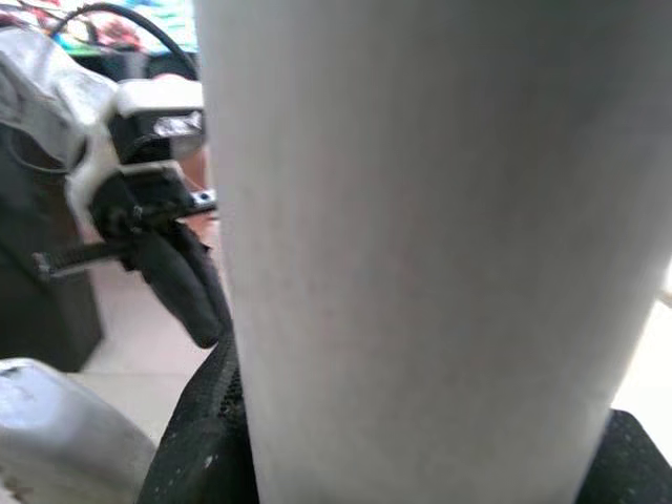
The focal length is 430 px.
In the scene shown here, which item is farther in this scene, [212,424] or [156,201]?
[156,201]

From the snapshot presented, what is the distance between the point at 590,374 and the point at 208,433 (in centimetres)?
5.5

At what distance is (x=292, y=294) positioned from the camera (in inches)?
2.37

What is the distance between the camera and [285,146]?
0.179ft

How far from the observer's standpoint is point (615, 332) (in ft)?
0.19

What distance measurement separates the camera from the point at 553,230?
0.170ft

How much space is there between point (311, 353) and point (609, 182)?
4.4 cm

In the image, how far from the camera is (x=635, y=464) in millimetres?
64

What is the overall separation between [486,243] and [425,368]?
0.02 metres

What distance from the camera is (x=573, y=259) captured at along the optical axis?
5.3 centimetres

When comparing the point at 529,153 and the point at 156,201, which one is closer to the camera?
the point at 529,153

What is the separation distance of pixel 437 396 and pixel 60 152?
290 mm

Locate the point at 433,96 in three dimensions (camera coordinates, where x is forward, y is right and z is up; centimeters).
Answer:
(4.9, 1.1, 1.8)

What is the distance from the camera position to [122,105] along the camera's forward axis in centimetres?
19.3

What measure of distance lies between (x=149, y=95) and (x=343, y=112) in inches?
6.78

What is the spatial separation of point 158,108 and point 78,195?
84mm

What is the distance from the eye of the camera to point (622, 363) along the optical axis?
0.06m

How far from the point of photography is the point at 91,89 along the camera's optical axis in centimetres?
27.1

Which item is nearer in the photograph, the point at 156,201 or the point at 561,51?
the point at 561,51

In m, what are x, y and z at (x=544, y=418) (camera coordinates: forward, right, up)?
(0.060, 0.030, -0.024)

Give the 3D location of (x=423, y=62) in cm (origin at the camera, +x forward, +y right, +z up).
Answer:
(4.8, 1.0, 2.1)
